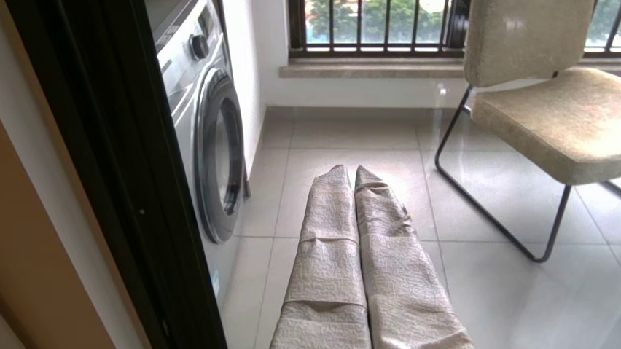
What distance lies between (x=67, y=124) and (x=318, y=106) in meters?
1.65

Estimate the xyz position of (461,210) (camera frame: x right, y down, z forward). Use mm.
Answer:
(563, 141, 1767)

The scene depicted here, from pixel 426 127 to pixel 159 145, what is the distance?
1.65m

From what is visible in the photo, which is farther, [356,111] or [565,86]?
[356,111]

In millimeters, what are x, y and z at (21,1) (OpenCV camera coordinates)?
(-322, -192, 546)

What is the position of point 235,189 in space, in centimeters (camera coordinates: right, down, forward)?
(-22.9, 5.2, 146.8)

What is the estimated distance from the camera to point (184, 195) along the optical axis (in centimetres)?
77.0

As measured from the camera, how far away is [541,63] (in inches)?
70.34

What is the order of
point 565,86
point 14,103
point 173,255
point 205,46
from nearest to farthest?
point 14,103
point 173,255
point 205,46
point 565,86

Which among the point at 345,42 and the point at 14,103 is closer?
the point at 14,103

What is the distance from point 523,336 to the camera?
129.8 centimetres

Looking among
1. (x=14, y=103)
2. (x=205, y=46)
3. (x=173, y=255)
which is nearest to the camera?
(x=14, y=103)

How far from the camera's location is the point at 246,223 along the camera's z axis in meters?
1.74

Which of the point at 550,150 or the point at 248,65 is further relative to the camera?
the point at 248,65

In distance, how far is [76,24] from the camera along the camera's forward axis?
0.60m

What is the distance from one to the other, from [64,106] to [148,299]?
378mm

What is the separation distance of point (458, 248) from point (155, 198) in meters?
1.14

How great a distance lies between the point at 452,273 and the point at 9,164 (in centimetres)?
129.2

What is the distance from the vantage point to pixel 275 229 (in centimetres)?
170.6

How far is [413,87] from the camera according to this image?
2.16 meters

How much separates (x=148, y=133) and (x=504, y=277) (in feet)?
3.88

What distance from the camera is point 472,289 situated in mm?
1451

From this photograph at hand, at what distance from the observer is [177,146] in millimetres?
726
